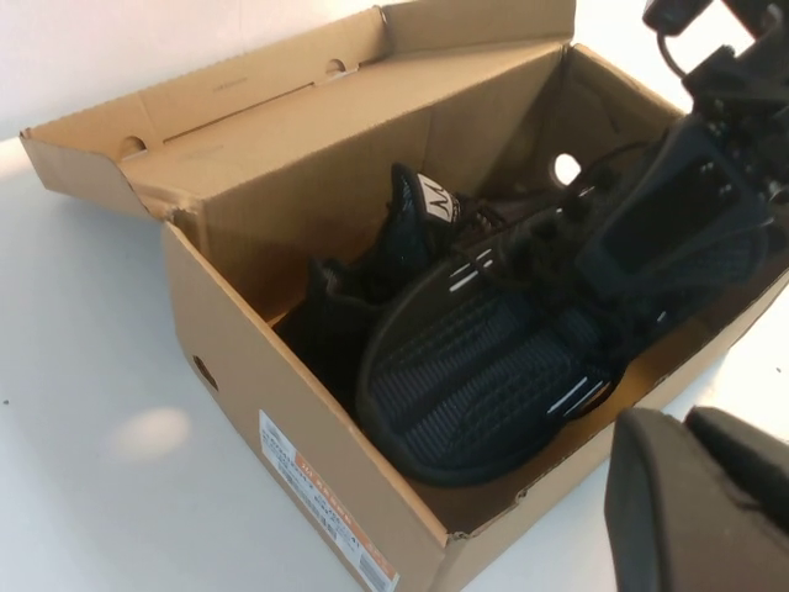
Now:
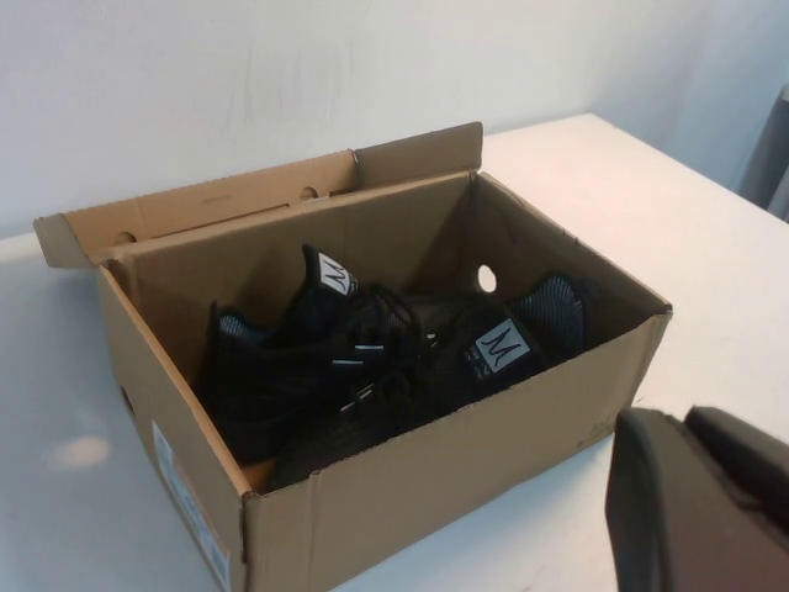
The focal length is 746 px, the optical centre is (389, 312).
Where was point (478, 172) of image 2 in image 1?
[572, 43]
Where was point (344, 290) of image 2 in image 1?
[448, 216]
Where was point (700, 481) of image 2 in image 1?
on the gripper
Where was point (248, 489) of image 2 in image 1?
[444, 530]
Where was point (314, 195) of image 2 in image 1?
[341, 68]
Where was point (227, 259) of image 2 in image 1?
[303, 188]
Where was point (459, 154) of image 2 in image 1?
[542, 16]
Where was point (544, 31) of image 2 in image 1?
out of view
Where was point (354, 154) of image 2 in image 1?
[382, 12]
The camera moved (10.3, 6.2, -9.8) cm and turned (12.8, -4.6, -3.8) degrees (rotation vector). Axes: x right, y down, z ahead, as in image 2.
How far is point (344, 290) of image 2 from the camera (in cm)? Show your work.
Match in image 1: (448, 216)
Lens distortion: small
With the camera's turn undone = (448, 216) rotated by (-12.8, 4.6, 3.8) degrees = (509, 389)
Shift in x = 509 − 344 = 165 px
Pixels from centre = 509 − 389 = 120 px
Depth = (focal length × move right − pixels from centre × move ahead) / shift = (746 × 10.3 − 120 × (-9.8)) / 165 = (7683.8 − (-1176)) / 165 = 8859.8 / 165 = 53.7 cm
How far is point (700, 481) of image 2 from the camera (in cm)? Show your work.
Match in image 1: it moves with the camera, so can't triangulate
Depth ≈ 8.9 cm
